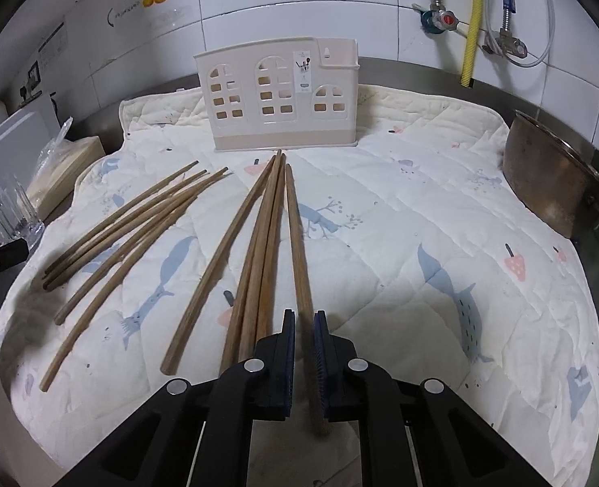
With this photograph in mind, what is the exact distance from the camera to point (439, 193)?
0.22 metres

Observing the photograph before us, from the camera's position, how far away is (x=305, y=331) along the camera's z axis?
0.418 ft

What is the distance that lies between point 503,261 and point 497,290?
34mm

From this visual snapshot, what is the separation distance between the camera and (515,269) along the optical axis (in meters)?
0.14

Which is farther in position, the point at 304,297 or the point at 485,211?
the point at 485,211

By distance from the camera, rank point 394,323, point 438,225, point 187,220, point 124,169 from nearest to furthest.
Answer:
point 394,323, point 438,225, point 187,220, point 124,169

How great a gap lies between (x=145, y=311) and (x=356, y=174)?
227 millimetres

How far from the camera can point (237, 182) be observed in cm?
25.0

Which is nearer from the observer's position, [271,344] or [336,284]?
[271,344]

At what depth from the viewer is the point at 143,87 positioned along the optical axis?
0.38 meters

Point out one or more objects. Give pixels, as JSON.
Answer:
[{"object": "metal pot", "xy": [553, 183]}, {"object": "yellow hose", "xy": [472, 33]}]

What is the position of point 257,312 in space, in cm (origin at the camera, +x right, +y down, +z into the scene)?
(-2.4, 3.9, 13.9)

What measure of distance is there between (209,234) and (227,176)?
0.09 metres

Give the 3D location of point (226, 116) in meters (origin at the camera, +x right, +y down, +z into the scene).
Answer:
(-0.093, -0.162, 0.278)

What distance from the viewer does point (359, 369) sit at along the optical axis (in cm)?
7.0

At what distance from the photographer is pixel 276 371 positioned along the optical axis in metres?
0.07

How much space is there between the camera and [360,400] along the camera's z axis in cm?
6.1

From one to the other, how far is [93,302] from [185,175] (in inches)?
7.37
